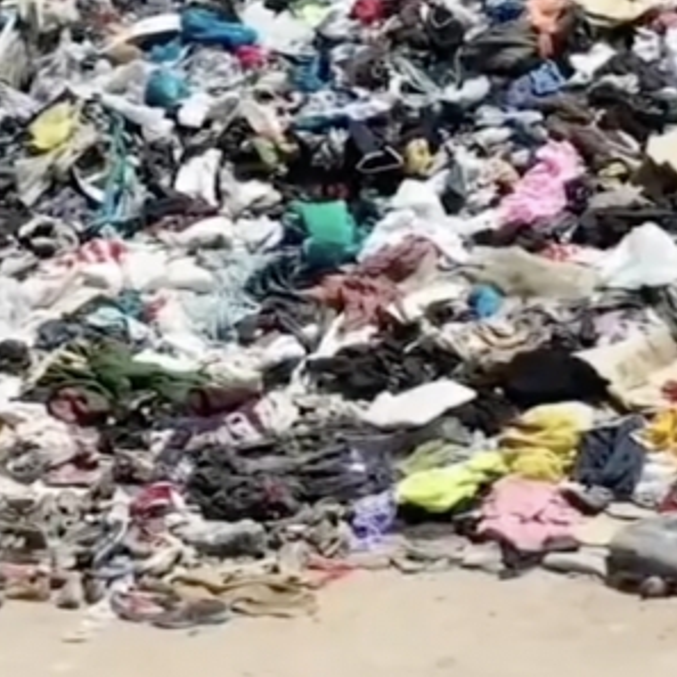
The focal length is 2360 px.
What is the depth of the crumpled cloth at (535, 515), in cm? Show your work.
Edges: (477, 518), (583, 518)
Actual size ≈ 28.9 cm
Size in the image = 583 − 477 = 106 px
Distance = focal length × actual size ÷ size in the image = 2360 × 28.9 ÷ 106 = 643.4 cm
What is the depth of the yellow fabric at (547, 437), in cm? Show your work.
Edges: (506, 472), (596, 410)
Actual size ≈ 31.5 cm
Size in the image = √((596 − 506)² + (472 − 410)²) = 109 px
Distance = focal length × actual size ÷ size in the image = 2360 × 31.5 ÷ 109 = 682.0 cm
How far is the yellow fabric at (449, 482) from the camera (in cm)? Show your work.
Edges: (394, 501), (505, 467)
Actual size ≈ 32.4 cm
Size in the image = √((505 − 394)² + (501 − 467)²) = 116 px
Distance = focal length × actual size ÷ size in the image = 2360 × 32.4 ÷ 116 = 659.2 cm
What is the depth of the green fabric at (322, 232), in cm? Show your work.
Edges: (327, 198), (327, 267)
Actual size ≈ 23.9 cm
Size in the image = 267 − 198 = 69 px
Distance = focal length × actual size ÷ size in the image = 2360 × 23.9 ÷ 69 = 817.4 cm
